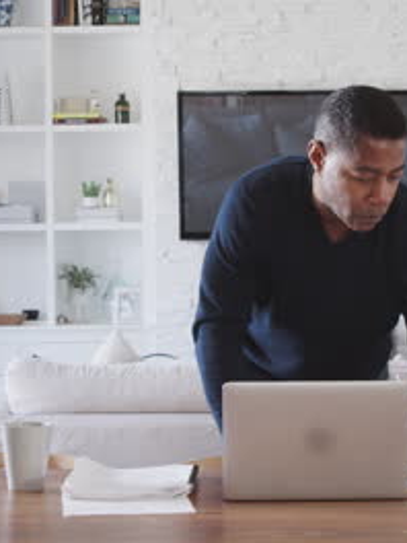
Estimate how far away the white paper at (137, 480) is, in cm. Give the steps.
Edges: (65, 478), (193, 486)
True span ~ 19.4 cm
Span in pixels = sqrt((193 - 65)**2 + (486 - 478)**2) = 128 px
Focal length ~ 1270 px
Depth = focal length * true span / span in pixels = 1270 * 19.4 / 128 = 192.5 cm
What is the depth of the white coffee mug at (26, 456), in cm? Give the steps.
Edges: (26, 420), (26, 492)
True span ~ 11.1 cm
Span in pixels = 492 - 420 = 72 px
Depth = focal length * true span / span in pixels = 1270 * 11.1 / 72 = 195.8 cm
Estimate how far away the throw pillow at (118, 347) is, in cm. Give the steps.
Edges: (92, 357), (140, 357)
True span ~ 16.9 cm
Span in pixels = 140 - 92 = 48 px
Depth = focal length * true span / span in pixels = 1270 * 16.9 / 48 = 447.1 cm
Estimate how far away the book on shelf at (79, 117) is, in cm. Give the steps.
Edges: (52, 118), (106, 118)
True span ~ 28.9 cm
Span in pixels = 106 - 52 = 54 px
Depth = focal length * true span / span in pixels = 1270 * 28.9 / 54 = 679.7 cm
